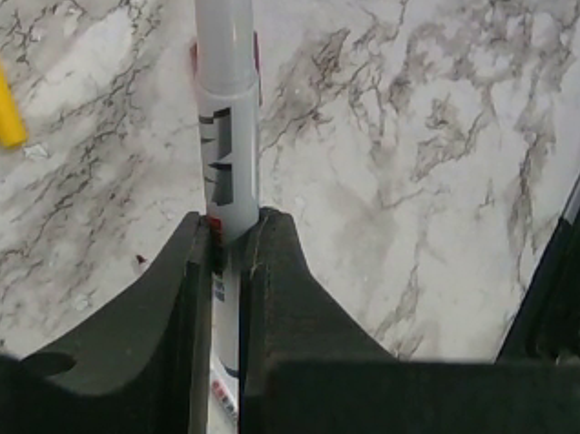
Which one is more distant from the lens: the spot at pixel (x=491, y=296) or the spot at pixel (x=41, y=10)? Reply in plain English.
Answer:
The spot at pixel (x=491, y=296) lies farther out.
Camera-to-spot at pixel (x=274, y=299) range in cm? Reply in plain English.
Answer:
It's 9.8 cm away.
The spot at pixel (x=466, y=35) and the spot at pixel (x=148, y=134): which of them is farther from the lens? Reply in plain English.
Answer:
It would be the spot at pixel (x=466, y=35).
